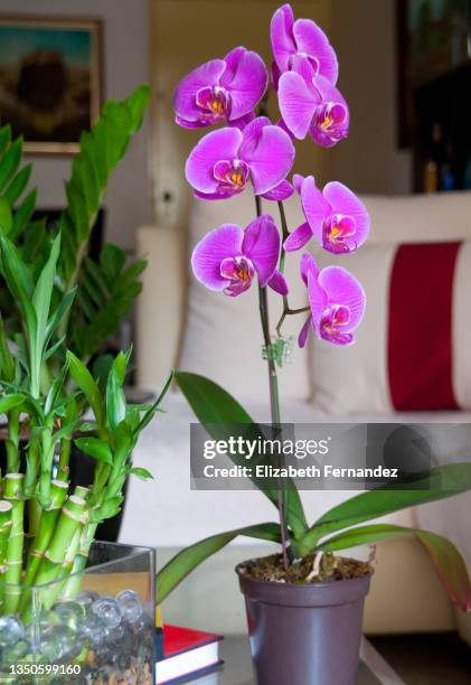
Query: dist the bamboo stalk at (46, 528) to the orchid stem at (272, 400)?
Result: Roughly 0.26 meters.
Query: What depth would a depth sensor at the camera report for the bamboo stalk at (46, 528)?
Result: Roughly 1.39 meters.
Query: Estimate the true distance between the bottle on shelf at (434, 160) and the red book at (187, 655).
Result: Roughly 3.10 meters.
